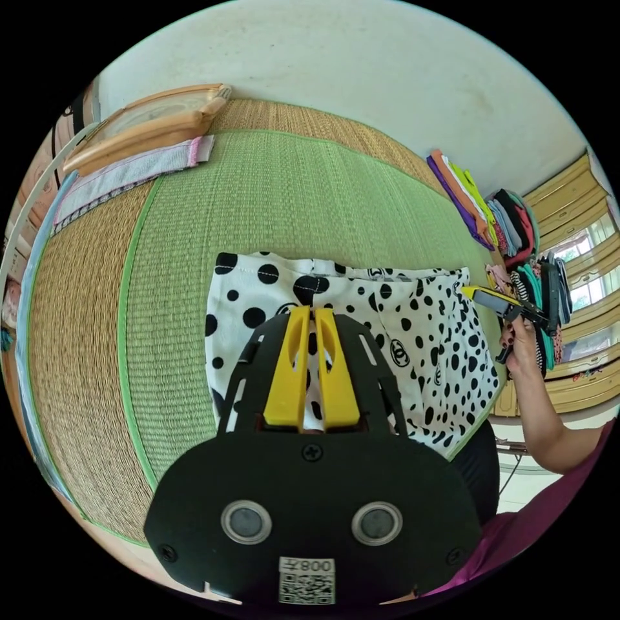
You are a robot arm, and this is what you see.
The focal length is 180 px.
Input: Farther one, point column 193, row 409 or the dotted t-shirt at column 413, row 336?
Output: dotted t-shirt at column 413, row 336
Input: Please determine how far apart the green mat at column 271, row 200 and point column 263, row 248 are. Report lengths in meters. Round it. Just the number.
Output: 0.12
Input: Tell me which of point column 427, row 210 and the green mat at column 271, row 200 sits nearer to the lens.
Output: green mat at column 271, row 200
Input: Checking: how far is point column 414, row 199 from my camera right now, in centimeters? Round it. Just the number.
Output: 54
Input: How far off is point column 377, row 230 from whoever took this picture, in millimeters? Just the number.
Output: 409
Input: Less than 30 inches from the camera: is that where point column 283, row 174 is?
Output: Yes
